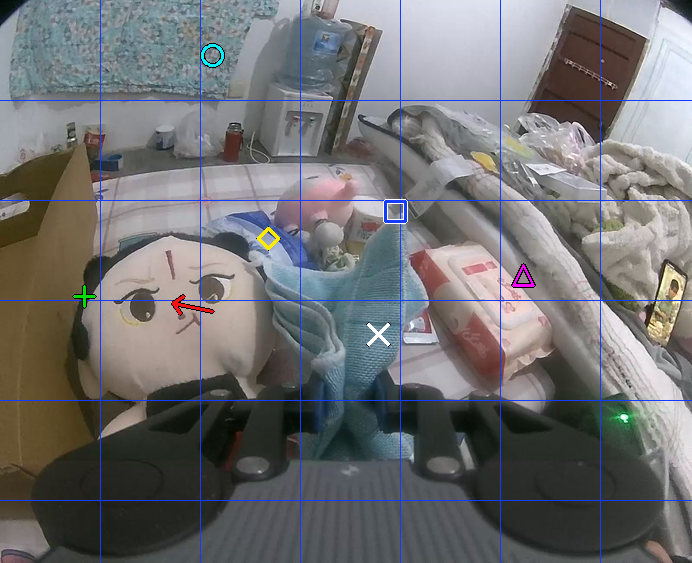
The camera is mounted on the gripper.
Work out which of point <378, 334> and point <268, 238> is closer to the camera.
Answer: point <378, 334>
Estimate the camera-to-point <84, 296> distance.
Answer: Approximately 16.8 cm.
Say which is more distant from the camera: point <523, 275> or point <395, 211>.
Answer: I'd go with point <395, 211>.
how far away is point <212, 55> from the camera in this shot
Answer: Around 116.0 cm.
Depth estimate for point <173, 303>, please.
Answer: The camera is 16.5 cm from point <173, 303>.
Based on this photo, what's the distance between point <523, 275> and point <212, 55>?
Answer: About 166.0 cm, straight-line.
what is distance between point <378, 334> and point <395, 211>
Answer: 43.5 cm
